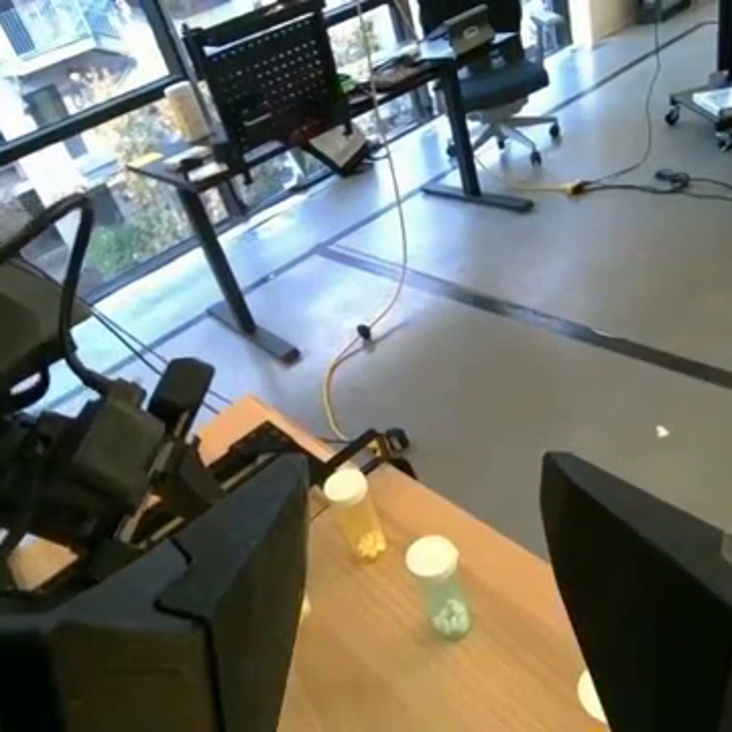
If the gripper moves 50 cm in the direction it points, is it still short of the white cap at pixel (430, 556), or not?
no
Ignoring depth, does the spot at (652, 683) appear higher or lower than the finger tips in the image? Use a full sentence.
The spot at (652, 683) is lower in the image.
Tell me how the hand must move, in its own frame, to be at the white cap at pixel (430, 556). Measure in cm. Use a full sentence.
The gripper should go 1.9 cm to the right, 15.9 cm down and 19.3 cm forward.
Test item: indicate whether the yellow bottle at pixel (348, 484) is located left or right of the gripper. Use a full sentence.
The yellow bottle at pixel (348, 484) is positioned to the gripper's left.
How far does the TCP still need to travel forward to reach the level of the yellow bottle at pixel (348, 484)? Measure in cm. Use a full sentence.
The approach depth from the fingertips to the yellow bottle at pixel (348, 484) is about 26.1 cm.
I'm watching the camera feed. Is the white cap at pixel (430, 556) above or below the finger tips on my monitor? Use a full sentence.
The white cap at pixel (430, 556) appears below the finger tips in the photo.
